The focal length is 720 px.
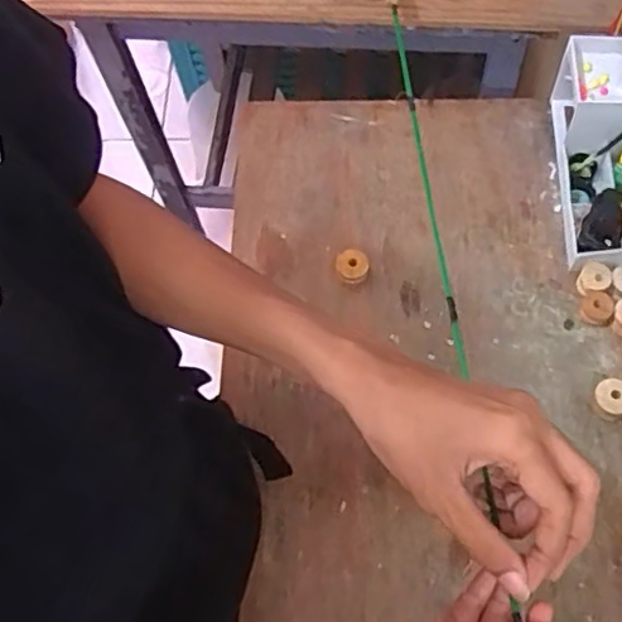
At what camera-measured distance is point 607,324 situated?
0.68 meters

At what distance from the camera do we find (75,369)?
371 millimetres

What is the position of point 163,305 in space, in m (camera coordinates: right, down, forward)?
(-0.088, -0.004, 0.444)

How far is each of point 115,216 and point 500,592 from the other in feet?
0.99

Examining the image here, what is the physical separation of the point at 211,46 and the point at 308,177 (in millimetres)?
718

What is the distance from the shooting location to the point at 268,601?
62.1cm

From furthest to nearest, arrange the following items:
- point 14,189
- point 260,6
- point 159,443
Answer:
point 260,6 > point 159,443 > point 14,189

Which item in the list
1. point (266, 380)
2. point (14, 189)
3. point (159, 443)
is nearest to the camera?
point (14, 189)

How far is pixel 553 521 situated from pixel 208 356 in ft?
1.40

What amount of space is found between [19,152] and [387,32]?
20.79 inches

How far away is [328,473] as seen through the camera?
66.4 cm

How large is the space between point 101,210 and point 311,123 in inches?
16.38

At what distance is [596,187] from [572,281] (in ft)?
0.38

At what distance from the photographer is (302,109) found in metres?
0.82

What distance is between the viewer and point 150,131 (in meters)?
1.04

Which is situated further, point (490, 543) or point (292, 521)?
point (292, 521)

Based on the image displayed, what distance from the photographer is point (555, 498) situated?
35.1 centimetres

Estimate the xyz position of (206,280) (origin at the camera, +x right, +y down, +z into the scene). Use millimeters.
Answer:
(-60, -18, 426)

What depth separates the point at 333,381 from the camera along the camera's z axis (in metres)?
0.39

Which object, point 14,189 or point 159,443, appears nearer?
point 14,189

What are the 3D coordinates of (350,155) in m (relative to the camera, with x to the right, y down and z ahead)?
(0.044, -0.173, 0.793)

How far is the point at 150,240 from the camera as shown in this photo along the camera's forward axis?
1.443ft

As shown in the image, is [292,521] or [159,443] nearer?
[159,443]
